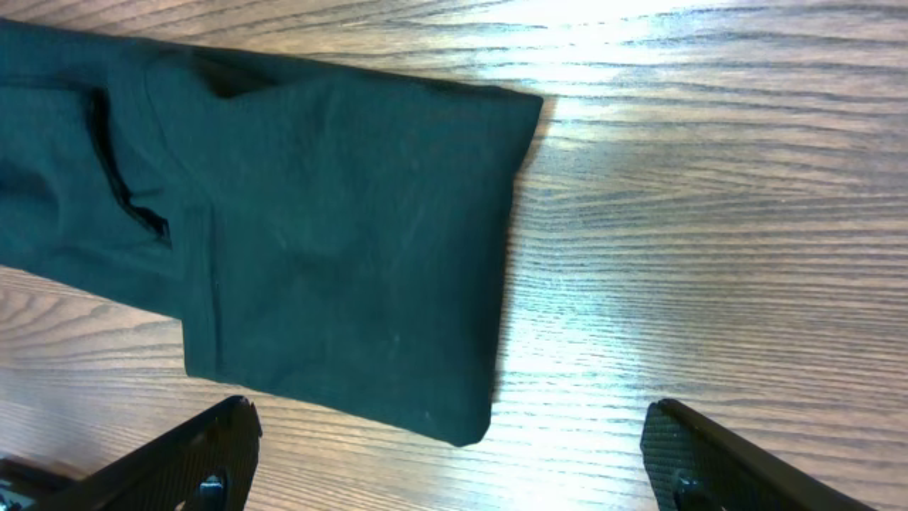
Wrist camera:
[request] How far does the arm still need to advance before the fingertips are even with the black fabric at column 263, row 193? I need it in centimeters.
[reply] 15.6 centimeters.
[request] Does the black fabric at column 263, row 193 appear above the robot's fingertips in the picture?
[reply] Yes.
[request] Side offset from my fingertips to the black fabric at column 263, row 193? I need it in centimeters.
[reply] Close to 9.7 centimeters left.
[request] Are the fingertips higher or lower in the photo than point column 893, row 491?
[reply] The fingertips are higher in the photo.
